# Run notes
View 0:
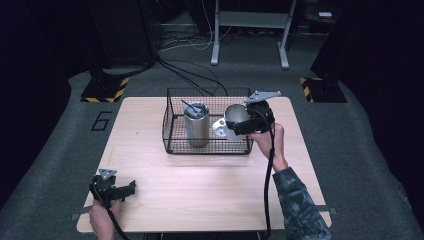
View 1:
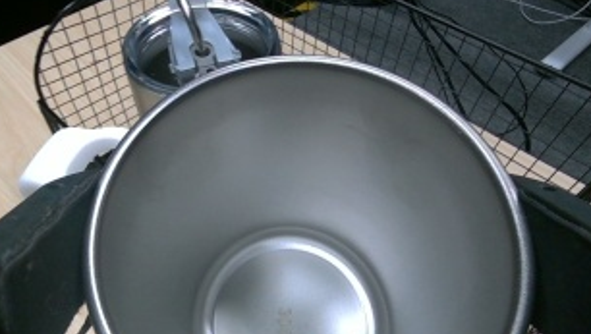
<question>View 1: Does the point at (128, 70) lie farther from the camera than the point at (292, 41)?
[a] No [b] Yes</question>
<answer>[a]</answer>
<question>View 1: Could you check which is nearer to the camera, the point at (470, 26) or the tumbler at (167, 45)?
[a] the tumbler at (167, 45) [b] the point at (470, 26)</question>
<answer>[a]</answer>
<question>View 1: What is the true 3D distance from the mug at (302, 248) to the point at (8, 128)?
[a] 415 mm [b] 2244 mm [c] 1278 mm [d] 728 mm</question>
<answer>[a]</answer>
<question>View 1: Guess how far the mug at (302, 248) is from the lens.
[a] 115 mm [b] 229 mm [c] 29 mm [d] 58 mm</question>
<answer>[a]</answer>
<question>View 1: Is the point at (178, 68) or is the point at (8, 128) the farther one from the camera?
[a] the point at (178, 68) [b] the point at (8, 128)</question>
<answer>[b]</answer>
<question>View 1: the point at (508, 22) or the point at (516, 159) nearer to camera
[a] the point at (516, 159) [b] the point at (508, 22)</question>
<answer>[a]</answer>
